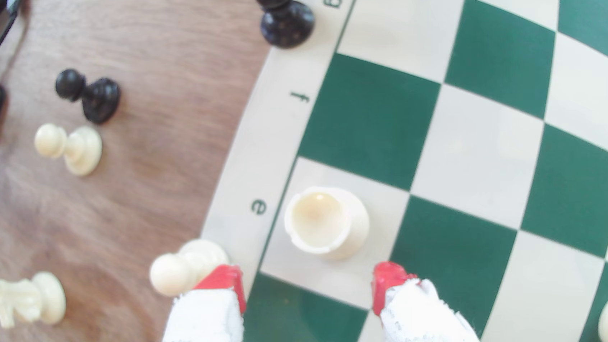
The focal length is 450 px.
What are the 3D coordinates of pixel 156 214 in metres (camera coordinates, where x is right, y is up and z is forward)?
(-0.052, -0.015, 0.147)

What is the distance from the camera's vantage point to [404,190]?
134 millimetres

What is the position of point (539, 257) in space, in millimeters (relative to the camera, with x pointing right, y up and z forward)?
(75, -27, 122)

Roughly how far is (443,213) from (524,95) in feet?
0.16

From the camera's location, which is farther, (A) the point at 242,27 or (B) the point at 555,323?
(A) the point at 242,27

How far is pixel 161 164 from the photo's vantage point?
0.490 ft

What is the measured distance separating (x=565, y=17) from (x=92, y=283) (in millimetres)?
209

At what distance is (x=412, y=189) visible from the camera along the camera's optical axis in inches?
5.25

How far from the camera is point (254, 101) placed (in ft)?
0.48

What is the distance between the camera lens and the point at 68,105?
162 mm

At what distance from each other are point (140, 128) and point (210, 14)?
0.05 meters

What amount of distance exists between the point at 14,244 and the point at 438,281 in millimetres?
181

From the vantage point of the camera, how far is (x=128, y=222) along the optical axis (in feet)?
0.49

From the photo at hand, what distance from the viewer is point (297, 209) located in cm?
10.7

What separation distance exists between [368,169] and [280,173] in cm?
2.7

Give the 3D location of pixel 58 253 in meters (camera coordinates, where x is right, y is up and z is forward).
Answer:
(-0.103, -0.033, 0.153)

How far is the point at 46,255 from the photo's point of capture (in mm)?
154

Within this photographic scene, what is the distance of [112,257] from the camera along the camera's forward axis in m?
0.15

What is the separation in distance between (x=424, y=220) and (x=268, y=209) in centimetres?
4.9
